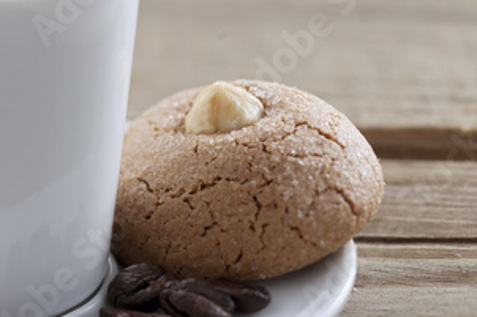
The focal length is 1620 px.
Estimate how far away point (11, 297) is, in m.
0.27
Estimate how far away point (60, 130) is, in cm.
25.6
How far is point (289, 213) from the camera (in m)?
0.27
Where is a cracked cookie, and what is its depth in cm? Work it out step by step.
Pixel: (242, 182)
Opposite edges: (119, 197), (378, 166)
Apparent span = √((378 − 119)² + (197 − 166)²) = 261 px
True span ≈ 4.4 cm
Depth = focal length × true span ÷ apparent span = 1620 × 4.4 ÷ 261 = 27.3 cm
